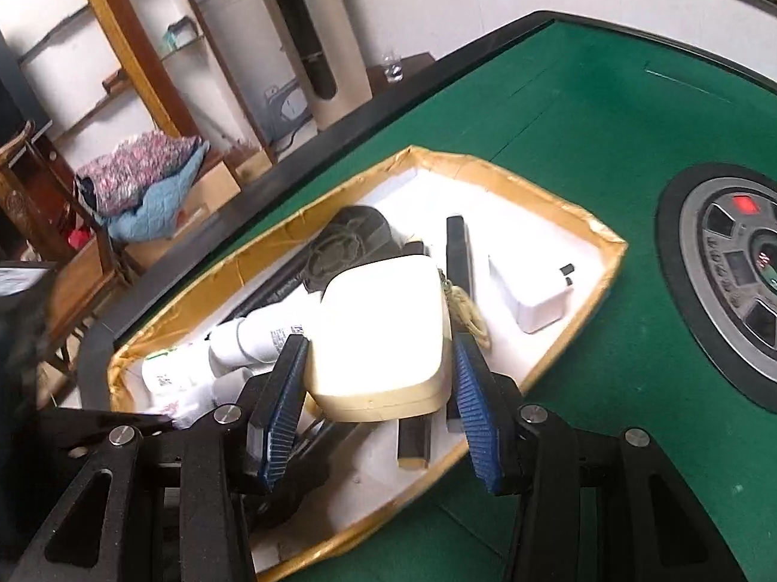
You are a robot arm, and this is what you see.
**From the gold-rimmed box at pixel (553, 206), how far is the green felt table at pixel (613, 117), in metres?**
0.204 m

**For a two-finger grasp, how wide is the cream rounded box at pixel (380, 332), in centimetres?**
4.3 cm

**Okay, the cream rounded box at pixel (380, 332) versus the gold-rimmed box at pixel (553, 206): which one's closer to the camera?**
the cream rounded box

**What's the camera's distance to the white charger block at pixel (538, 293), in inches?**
6.4 in

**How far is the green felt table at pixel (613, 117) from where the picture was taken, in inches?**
11.5 in

